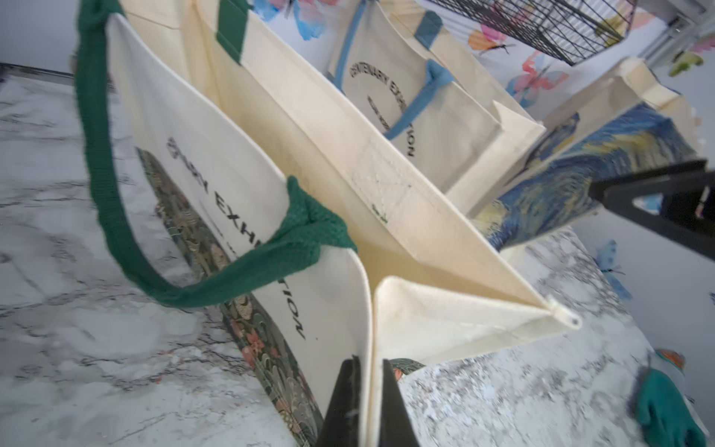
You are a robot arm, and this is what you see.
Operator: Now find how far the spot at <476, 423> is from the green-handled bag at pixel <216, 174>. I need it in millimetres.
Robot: 406
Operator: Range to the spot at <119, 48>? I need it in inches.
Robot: 6.3
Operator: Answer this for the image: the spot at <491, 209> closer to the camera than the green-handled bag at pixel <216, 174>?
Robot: No.
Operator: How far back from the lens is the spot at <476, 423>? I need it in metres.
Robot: 0.332
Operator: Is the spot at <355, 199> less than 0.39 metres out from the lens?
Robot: Yes.
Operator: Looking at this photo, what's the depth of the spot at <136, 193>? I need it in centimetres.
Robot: 33.1
